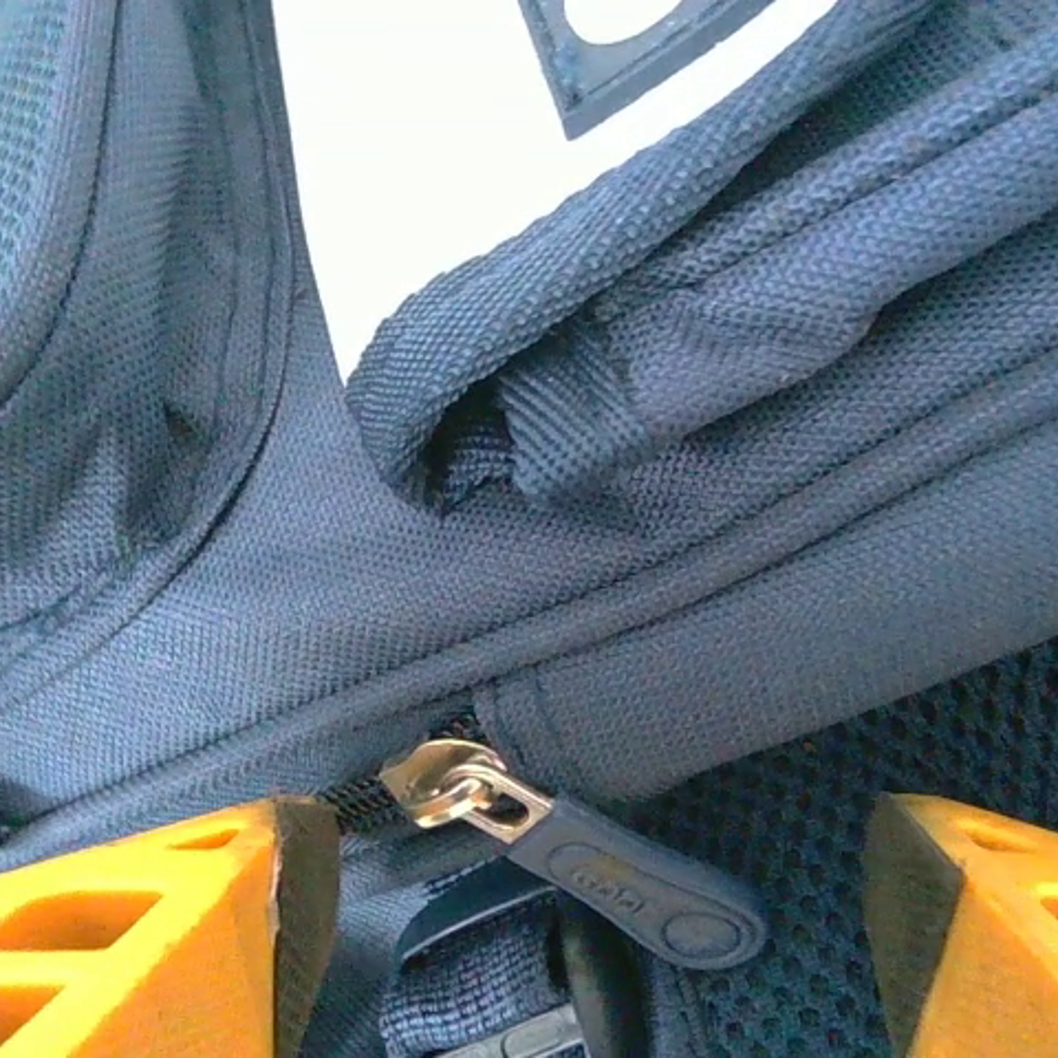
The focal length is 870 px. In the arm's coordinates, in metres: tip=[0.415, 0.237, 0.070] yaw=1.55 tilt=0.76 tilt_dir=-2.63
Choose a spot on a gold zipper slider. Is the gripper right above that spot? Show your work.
Gold zipper slider: pixel (446, 783)
Where the gripper would land: (600, 836)
Offset right in the image ≈ -0.014 m
Offset up in the image ≈ 0.006 m
Image right, in the arm's axes = (cos(yaw), sin(yaw)) = (cos(1.55), sin(1.55)) = (0.021, 1.000)
Image up, in the arm's axes = (-sin(yaw), cos(yaw)) = (-1.000, 0.021)
Move = offset right × image right + offset up × image up = -0.014 × (0.021, 1.000) + 0.006 × (-1.000, 0.021) = (-0.006, -0.014) m
Target = tip + move = (0.415, 0.237) + (-0.006, -0.014) = (0.409, 0.223) m
Length of the move = √((-0.006)² + (-0.014)²) = 0.015 m
Lined up (within 0.02 m)? 0.015 < 0.02, so yes
